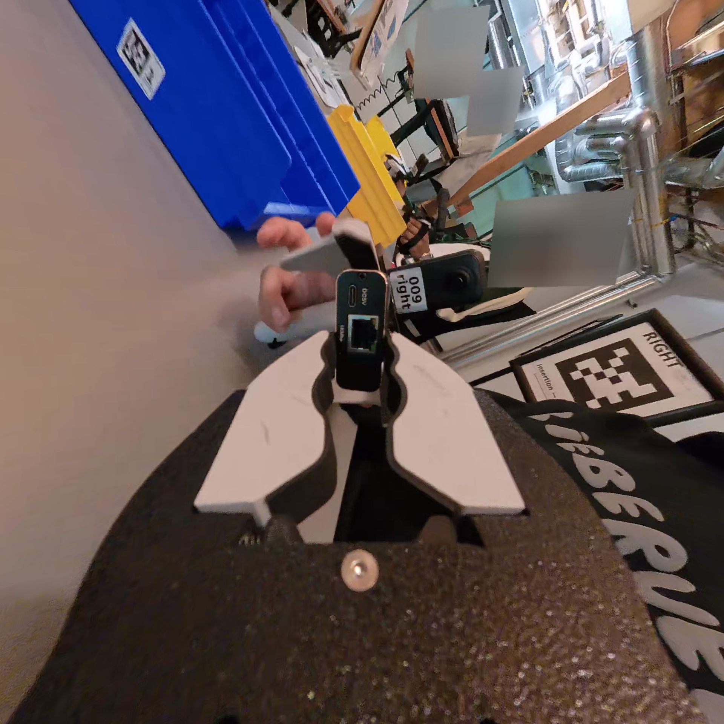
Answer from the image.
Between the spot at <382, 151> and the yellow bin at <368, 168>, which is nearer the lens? the yellow bin at <368, 168>
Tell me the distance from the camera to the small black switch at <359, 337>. 131 millimetres
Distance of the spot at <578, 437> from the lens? 358 millimetres
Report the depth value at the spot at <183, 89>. 248 millimetres
